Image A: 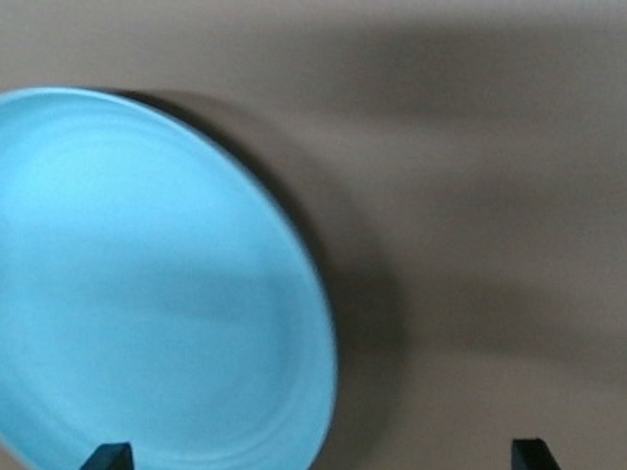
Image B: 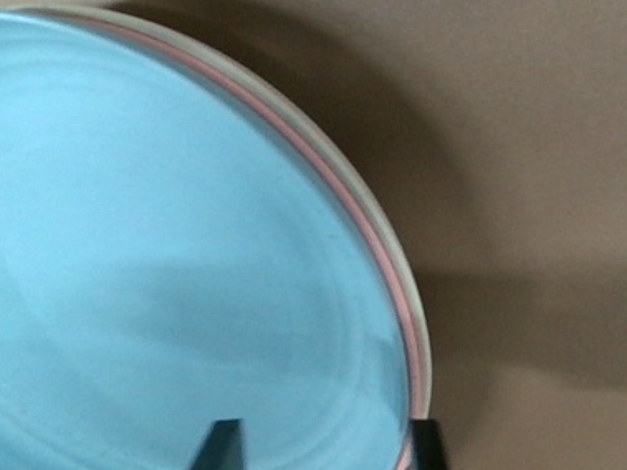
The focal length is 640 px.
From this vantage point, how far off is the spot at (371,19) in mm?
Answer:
Approximately 160 millimeters.
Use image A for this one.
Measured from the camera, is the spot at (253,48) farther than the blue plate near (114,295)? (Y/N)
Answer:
N.
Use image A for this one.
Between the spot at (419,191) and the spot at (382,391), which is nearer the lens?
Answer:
The spot at (419,191).
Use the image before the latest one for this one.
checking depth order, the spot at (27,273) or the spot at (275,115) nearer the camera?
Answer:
The spot at (275,115).
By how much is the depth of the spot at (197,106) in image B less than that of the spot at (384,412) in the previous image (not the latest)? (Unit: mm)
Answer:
104 millimeters.
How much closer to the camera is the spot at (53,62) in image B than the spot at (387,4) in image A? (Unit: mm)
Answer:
36 millimeters.
